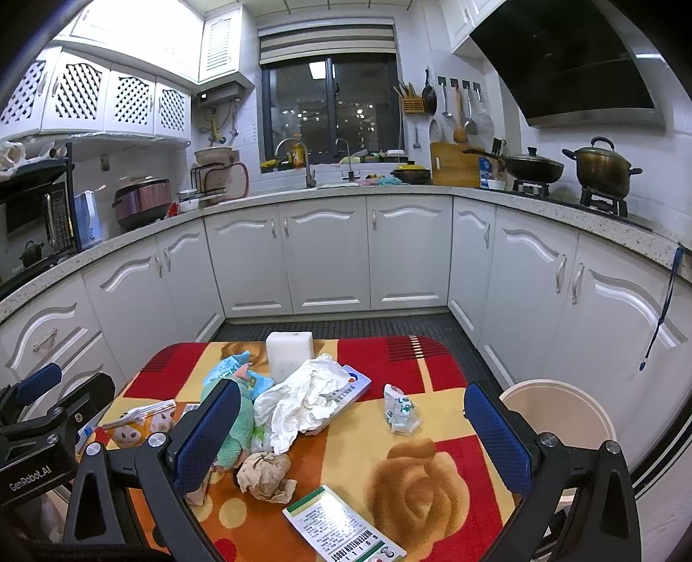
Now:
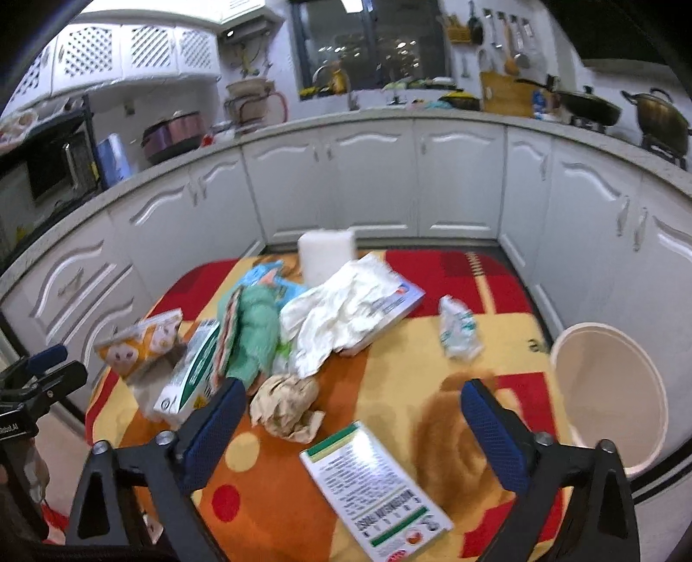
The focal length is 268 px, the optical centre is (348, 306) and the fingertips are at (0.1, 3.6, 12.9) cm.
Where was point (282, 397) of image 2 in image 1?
[264, 469]
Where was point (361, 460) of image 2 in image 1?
[329, 512]
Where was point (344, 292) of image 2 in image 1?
[305, 386]
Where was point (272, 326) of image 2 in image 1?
[249, 414]
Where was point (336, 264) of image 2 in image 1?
[297, 360]
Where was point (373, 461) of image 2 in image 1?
[338, 512]
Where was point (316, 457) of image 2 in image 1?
[295, 512]
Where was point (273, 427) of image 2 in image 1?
[258, 493]
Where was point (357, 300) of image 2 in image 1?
[316, 392]
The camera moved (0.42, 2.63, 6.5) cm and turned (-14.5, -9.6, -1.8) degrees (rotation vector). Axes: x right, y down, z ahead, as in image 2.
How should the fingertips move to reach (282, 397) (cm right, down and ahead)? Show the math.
In image 1: (264, 469)
Lens distortion: too large to triangulate
Depth by eye ≈ 18.4 cm
Right of the camera ≈ -4.8 cm
Down from the camera ≈ 6.6 cm
Offset = (right, down, depth) − fingertips = (-4.8, 6.6, 18.4) − (0.1, 3.6, 12.9) = (-4.9, 3.0, 5.5) cm
If I closed now, would that point be between the fingertips? no
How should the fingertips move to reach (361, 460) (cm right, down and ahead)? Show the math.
In image 1: (329, 512)
Lens distortion: too large to triangulate
Depth by eye ≈ 15.2 cm
Right of the camera ≈ 0.9 cm
Down from the camera ≈ 9.9 cm
Offset = (right, down, depth) − fingertips = (0.9, 9.9, 15.2) − (0.1, 3.6, 12.9) = (0.8, 6.3, 2.3) cm
If I closed now, would that point be between the fingertips? no
